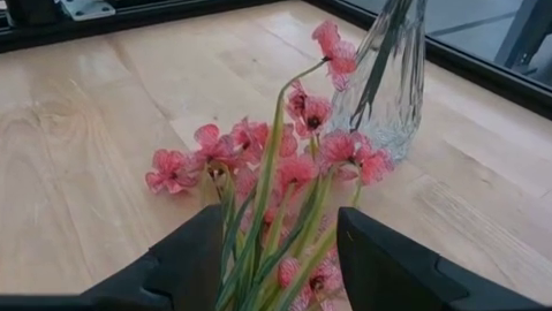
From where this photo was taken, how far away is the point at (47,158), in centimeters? Its depth is about 26.2 cm.
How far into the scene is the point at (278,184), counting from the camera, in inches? Roughly 9.0 in from the viewpoint.
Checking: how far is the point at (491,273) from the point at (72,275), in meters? Around 0.237 m, point to point.
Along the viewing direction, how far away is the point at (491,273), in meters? 0.222 m from the camera.
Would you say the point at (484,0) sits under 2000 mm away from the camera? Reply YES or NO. NO
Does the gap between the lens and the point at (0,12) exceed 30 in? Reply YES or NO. NO
